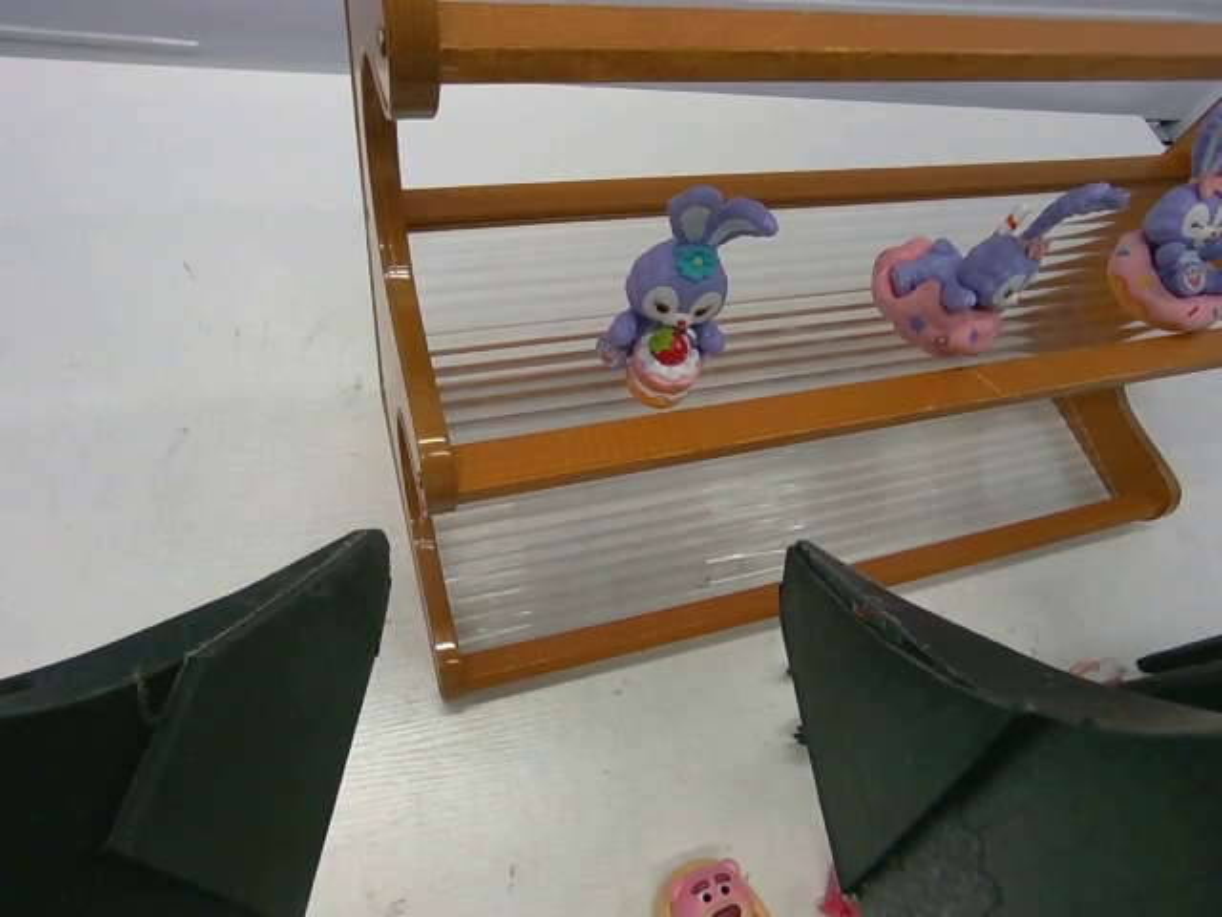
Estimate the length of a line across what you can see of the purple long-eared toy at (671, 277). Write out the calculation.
Real span: about 3.3 cm
Opposite edges: (636, 262), (723, 301)
Span in the image = sqrt((723 - 636)^2 + (301 - 262)^2) = 95 px
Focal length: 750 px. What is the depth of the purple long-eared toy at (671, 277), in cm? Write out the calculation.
Distance = focal length * real span / span in the image = 750 * 3.3 / 95 = 26.1 cm
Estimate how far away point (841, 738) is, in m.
0.110
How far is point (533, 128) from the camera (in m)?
0.576
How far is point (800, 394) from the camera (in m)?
0.303
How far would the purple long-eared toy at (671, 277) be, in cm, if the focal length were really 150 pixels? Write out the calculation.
Distance = focal length * real span / span in the image = 150 * 3.3 / 95 = 5.2 cm
